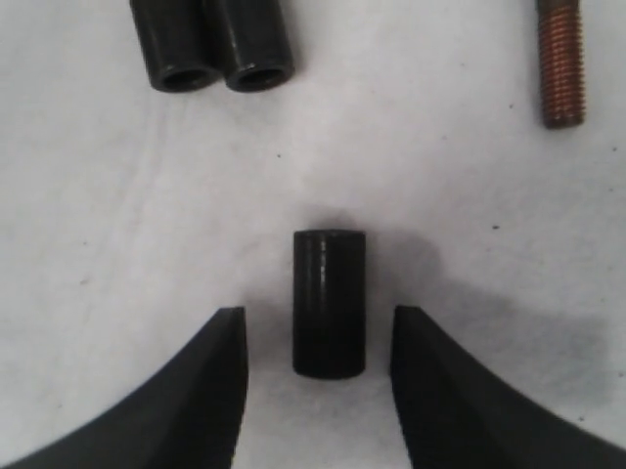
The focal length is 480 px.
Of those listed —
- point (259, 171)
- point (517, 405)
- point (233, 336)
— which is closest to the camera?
point (517, 405)

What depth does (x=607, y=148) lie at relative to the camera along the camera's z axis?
0.371 feet

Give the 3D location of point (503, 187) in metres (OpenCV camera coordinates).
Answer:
(0.045, -0.006, 0.116)

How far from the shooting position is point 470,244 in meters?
0.116

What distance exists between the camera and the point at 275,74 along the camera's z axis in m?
0.121

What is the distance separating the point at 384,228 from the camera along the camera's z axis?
0.390 ft

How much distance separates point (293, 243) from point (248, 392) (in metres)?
0.041

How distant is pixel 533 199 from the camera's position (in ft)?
0.377

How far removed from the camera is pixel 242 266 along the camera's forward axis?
123mm

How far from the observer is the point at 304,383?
0.120 meters

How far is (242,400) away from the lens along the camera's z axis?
0.109 m

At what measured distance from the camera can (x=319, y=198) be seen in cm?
12.1

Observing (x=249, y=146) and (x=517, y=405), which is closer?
(x=517, y=405)

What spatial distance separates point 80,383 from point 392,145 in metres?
0.101

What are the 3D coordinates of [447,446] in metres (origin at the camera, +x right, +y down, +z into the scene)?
(0.022, 0.037, 0.078)

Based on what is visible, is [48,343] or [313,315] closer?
[313,315]

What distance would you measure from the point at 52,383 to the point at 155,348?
0.030m

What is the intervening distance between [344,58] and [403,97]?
18 mm

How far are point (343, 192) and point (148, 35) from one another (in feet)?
0.192

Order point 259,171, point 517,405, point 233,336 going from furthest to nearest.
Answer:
point 259,171 → point 233,336 → point 517,405

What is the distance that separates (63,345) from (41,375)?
0.033ft

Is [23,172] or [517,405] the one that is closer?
[517,405]

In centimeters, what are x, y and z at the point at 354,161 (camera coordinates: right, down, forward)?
(1.0, -1.3, 12.0)
